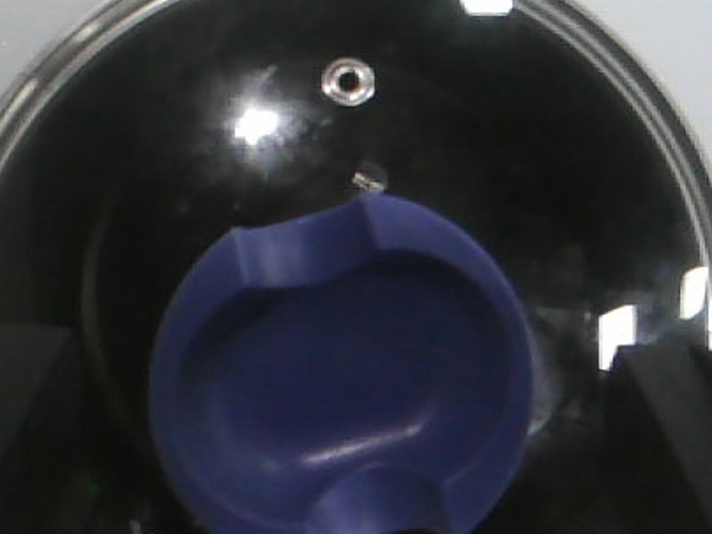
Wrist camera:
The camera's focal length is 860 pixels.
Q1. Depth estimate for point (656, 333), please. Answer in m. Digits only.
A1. 0.187

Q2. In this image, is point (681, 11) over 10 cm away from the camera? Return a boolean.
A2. True

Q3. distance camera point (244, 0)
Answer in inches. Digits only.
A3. 7.0

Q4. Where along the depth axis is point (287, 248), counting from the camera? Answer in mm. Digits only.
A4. 136

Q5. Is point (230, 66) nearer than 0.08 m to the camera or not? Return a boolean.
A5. False

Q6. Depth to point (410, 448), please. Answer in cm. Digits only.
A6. 13.8

